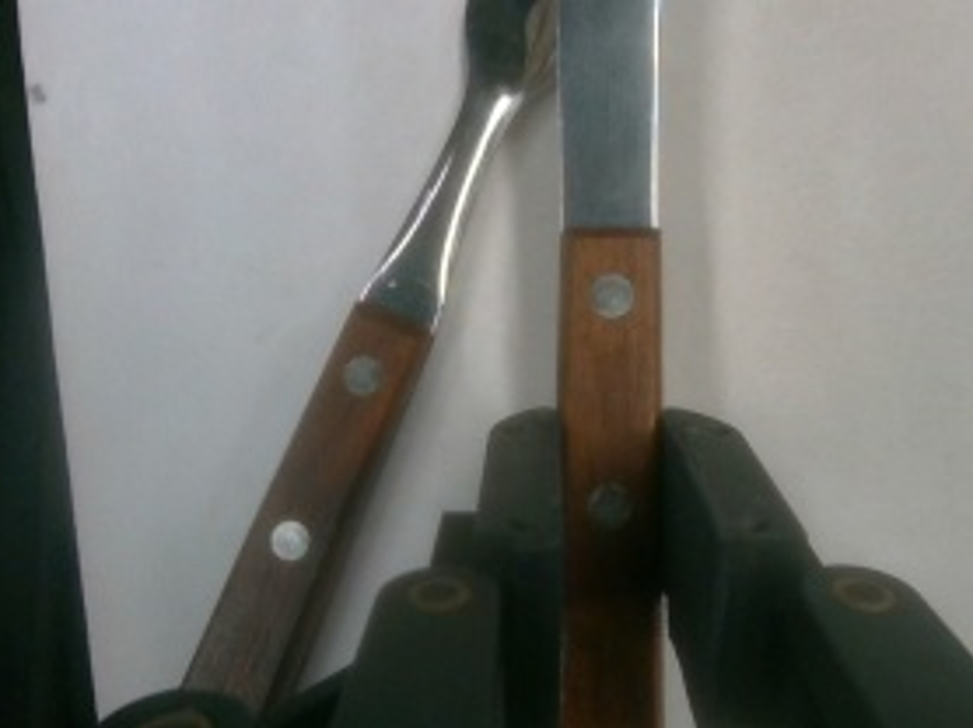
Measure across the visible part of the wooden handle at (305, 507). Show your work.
Actual span ≈ 1.3 cm
Edges: (266, 491), (343, 524)
Span in pixels = √((343 - 266)² + (524 - 491)²) = 84 px
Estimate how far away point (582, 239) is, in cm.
9.1
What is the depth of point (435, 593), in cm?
6.7
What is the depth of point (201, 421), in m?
0.124
